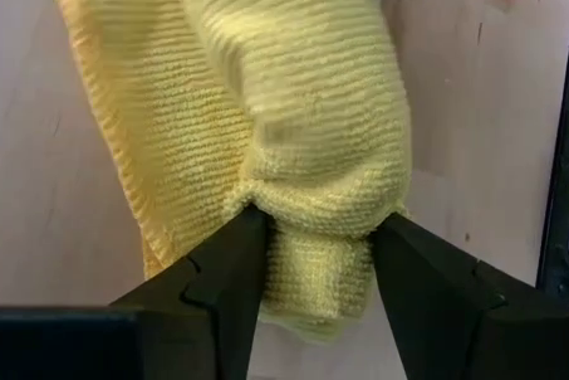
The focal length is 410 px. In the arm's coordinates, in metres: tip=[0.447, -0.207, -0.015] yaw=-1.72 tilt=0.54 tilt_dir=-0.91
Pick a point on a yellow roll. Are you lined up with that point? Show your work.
Yellow roll: at (315, 257)
Where the gripper would land: (324, 228)
Gap right in the image ≈ -0.008 m
Gap up in the image ≈ -0.004 m
Image right, in the arm's axes = (cos(yaw), sin(yaw)) = (cos(-1.72), sin(-1.72)) = (-0.149, -0.989)
Image up, in the arm's axes = (-sin(yaw), cos(yaw)) = (0.989, -0.149)
Move = gap right × image right + gap up × image up = -0.008 × (-0.149, -0.989) + (-0.004) × (0.989, -0.149) = (-0.003, 0.009) m
Goal = tip + move = (0.447, -0.207) + (-0.003, 0.009) = (0.444, -0.198) m
Length of the move = √((-0.003)² + 0.009²) = 0.009 m
Lined up (within 0.02 m)? 0.009 < 0.02, so yes
